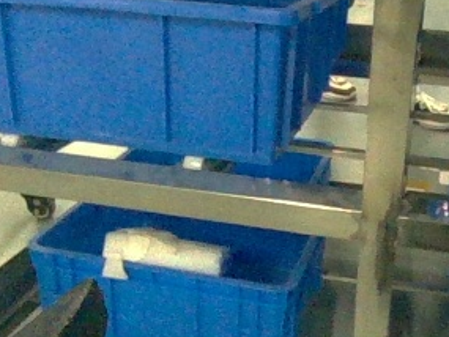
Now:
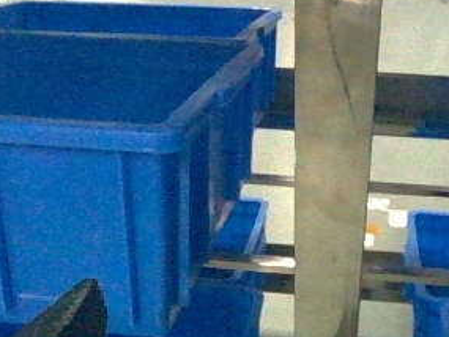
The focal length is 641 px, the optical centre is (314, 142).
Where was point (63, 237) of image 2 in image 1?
[210, 85]
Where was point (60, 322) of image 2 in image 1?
on the gripper
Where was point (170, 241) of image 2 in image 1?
[281, 93]
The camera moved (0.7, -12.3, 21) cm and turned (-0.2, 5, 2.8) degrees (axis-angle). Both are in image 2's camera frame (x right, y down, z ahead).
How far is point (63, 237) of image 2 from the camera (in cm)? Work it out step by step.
In image 1: (210, 85)
Lens distortion: small
Without the rotation = (210, 85) rotated by (0.2, -5, -2.8) degrees = (149, 88)
Shift in y = 88 - 237 = -149 px
Pixels from centre = 88 - 142 = -54 px
Depth = (focal length × move down - pixels from centre × move ahead) / shift = (641 × (-12.3) - (-54) × 21) / (-149) = (-7884.3 - (-1134)) / (-149) = -6750.3 / (-149) = 45.3 cm
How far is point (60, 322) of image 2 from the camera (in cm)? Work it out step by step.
In image 1: it moves with the camera, so can't triangulate
Estimated depth ≈ 8.7 cm
